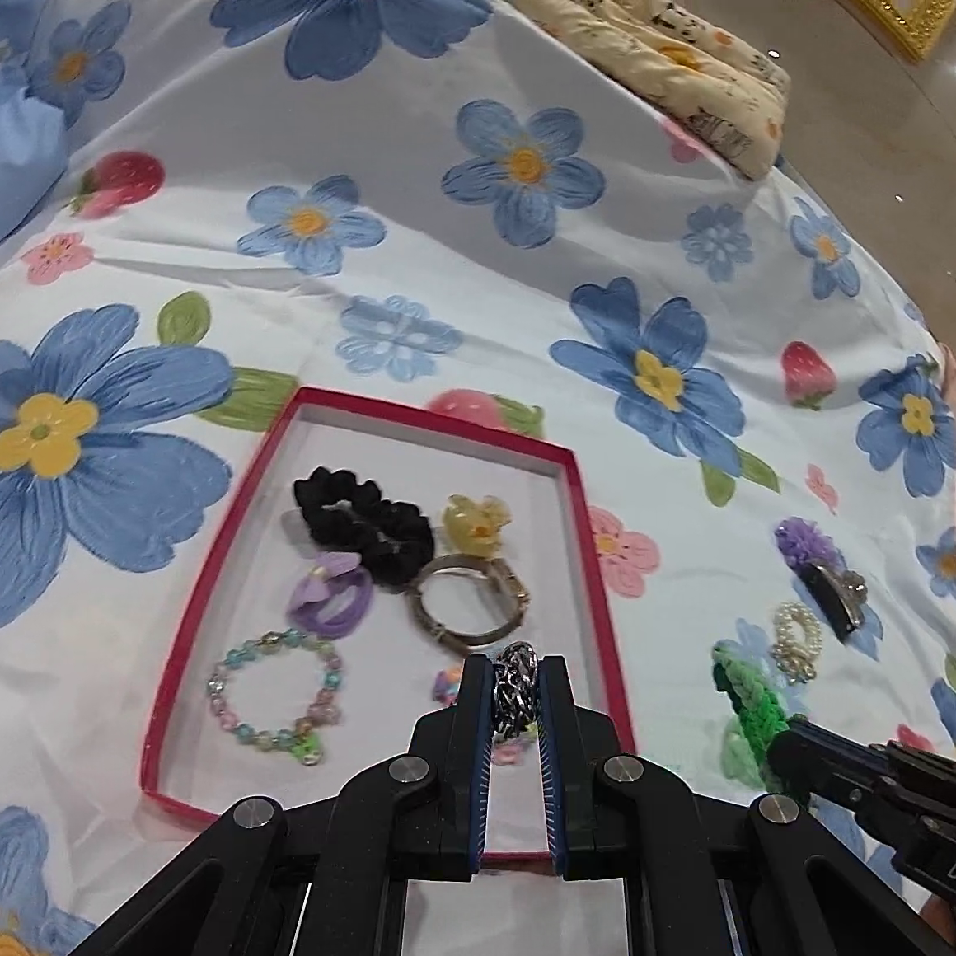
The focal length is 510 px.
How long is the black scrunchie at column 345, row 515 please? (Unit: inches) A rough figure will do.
It's 3 inches long.
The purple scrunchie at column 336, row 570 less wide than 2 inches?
Yes.
